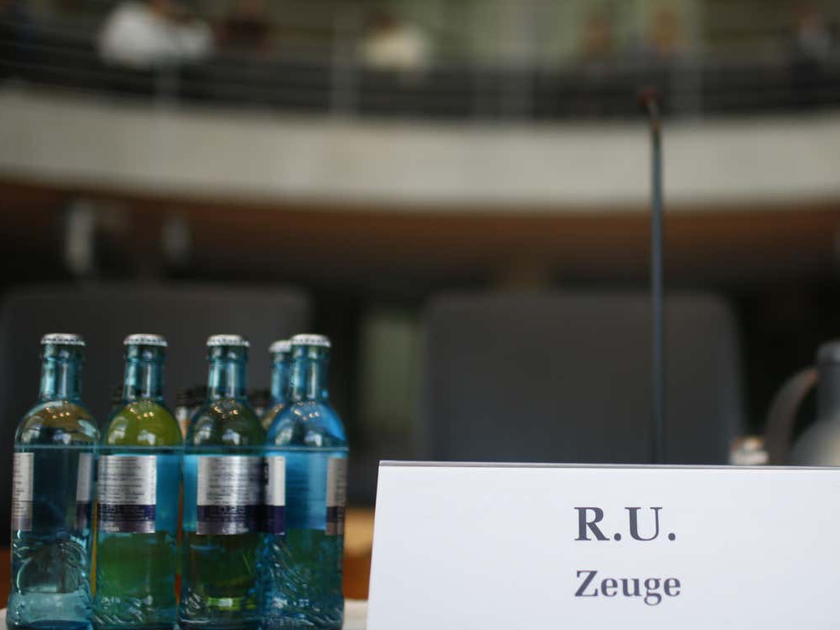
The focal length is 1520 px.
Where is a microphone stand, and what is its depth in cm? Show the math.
Pixel: (656, 281)
Edge pixels: (654, 88), (659, 462)
Size in the image = √((659 - 654)² + (462 - 88)²) = 374 px
True size ≈ 29.5 cm
Distance = focal length × true size / size in the image = 1520 × 29.5 / 374 = 119.9 cm
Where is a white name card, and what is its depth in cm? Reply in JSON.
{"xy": [628, 570], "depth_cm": 90.2}
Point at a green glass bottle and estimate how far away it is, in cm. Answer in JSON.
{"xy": [139, 502], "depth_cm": 95.4}
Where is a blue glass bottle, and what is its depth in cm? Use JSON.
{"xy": [53, 500], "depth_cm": 100.0}
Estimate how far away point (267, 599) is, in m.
0.98
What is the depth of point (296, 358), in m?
1.01
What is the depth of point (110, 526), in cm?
95.4
